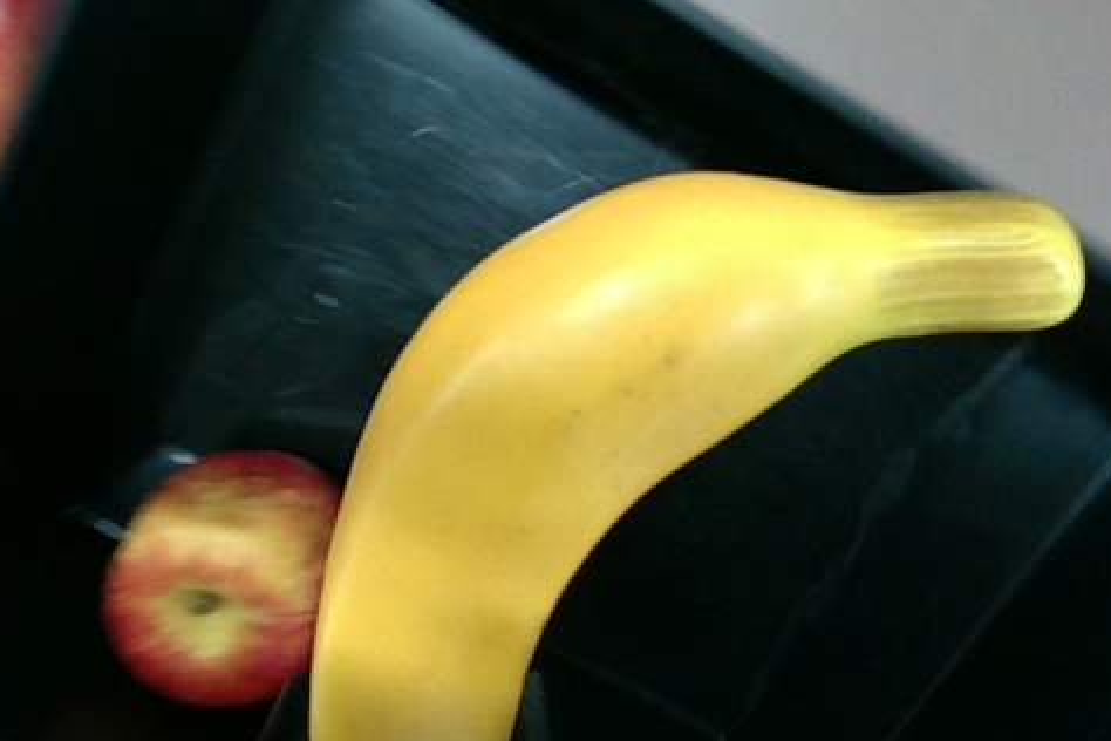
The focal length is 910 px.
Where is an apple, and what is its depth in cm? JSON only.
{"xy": [216, 566], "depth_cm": 25.7}
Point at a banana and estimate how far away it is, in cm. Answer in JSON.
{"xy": [652, 315], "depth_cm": 10.8}
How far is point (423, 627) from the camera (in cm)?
11.9
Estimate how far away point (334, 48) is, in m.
0.284
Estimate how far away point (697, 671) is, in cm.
32.1
